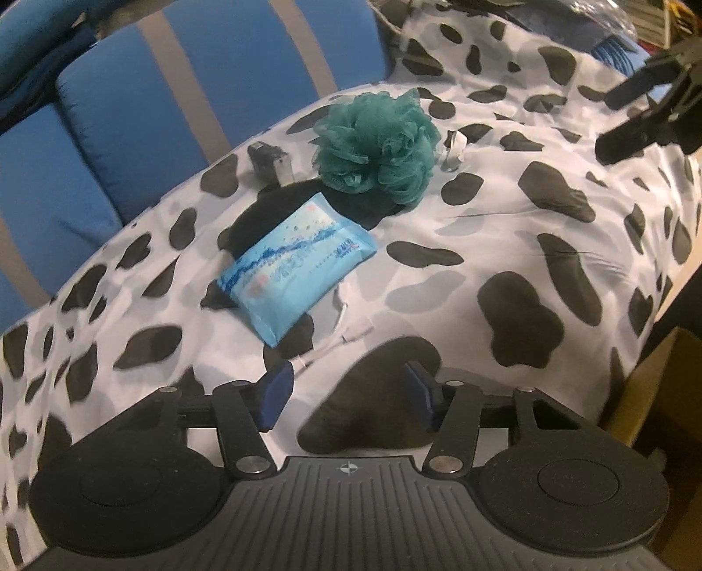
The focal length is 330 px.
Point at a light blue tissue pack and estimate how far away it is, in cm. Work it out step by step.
Position in the image: (299, 268)
Edges: (245, 313), (346, 217)
Size in pixels = √((346 - 245)² + (313 - 217)²) = 139 px
Real size ≈ 12.1 cm
Depth = focal length × real size / size in pixels = 330 × 12.1 / 139 = 28.7 cm
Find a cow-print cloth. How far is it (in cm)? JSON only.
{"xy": [504, 246], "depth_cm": 24.9}
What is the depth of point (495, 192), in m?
0.286
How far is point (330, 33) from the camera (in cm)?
45.3
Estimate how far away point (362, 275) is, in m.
0.273
